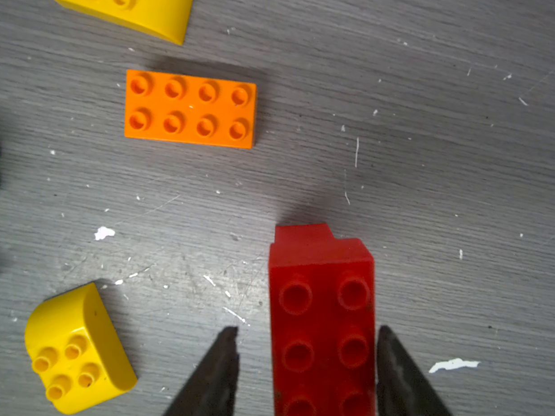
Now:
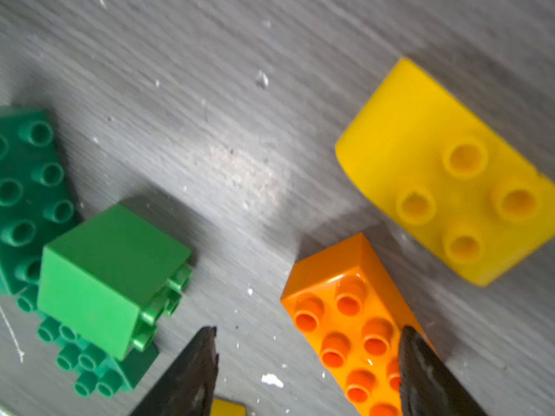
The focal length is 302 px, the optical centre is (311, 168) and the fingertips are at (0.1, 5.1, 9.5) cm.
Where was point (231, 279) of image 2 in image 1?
[34, 150]
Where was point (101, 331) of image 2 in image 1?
out of view
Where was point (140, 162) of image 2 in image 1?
out of view
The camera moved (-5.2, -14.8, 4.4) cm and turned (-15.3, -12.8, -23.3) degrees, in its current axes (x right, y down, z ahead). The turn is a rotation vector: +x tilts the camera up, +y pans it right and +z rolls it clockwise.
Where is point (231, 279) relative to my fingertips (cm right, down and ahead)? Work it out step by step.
Same point in image 1: (34, 150)
Lens distortion: small
Corrected for the turn = (34, 150) rotated by (15.3, 12.8, 23.3) degrees = (160, -14)
Disparity in y = -14 - 279 = -293 px
Pixels from centre = -14 - 168 = -182 px
Depth = (focal length × move down - pixels from centre × move ahead) / disparity = (302 × (-14.8) - (-182) × 4.4) / (-293) = (-4469.6 - (-800.8)) / (-293) = -3668.8 / (-293) = 12.5 cm
Right of the camera ≈ -3.3 cm
Down from the camera ≈ 4.3 cm
From the fingertips = (right, down, depth) - fingertips = (-3.3, 4.3, 12.5) - (0.1, 5.1, 9.5) = (-3.4, -0.8, 3.0) cm
If I closed now, would that point be between the fingertips? no
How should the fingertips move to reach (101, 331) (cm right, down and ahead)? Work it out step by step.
Same point in image 1: out of view, so can't triangulate
Depth by eye ≈ 10.9 cm
Right of the camera ≈ -7.6 cm
Down from the camera ≈ 5.5 cm
From the fingertips = (right, down, depth) - fingertips = (-7.6, 5.5, 10.9) - (0.1, 5.1, 9.5) = (-7.7, 0.4, 1.4) cm
If I closed now, would that point be between the fingertips? no
